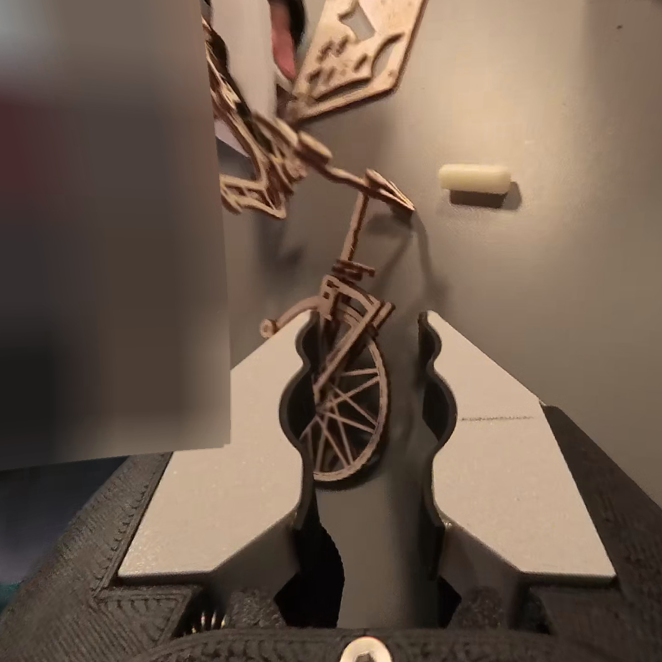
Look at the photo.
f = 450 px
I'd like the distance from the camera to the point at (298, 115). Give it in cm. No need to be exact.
28
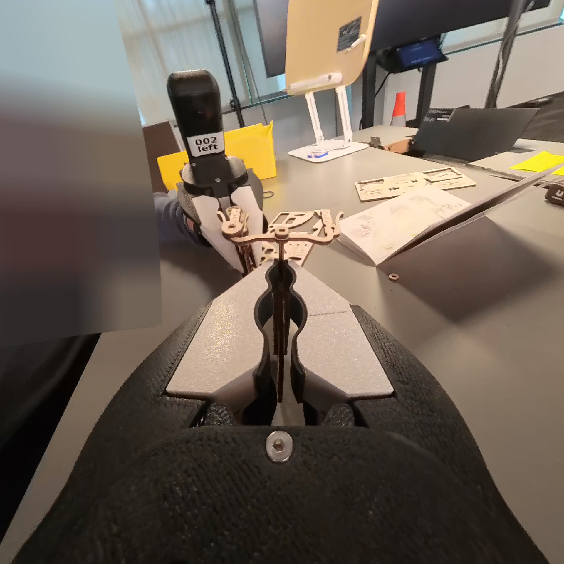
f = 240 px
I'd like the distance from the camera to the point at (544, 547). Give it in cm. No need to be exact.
10
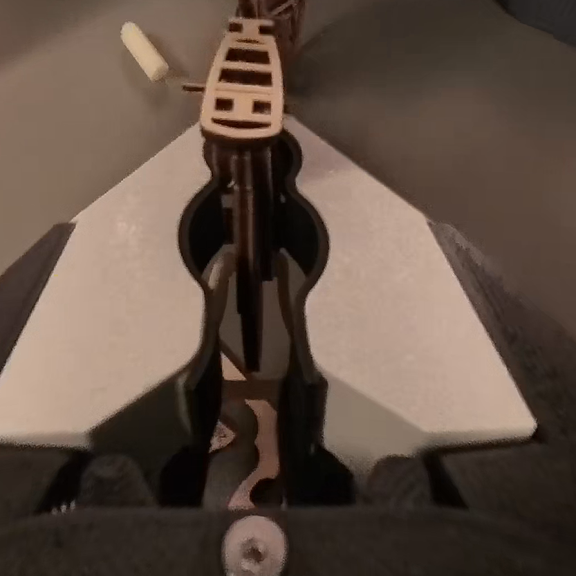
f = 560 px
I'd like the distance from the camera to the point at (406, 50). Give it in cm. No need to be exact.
26
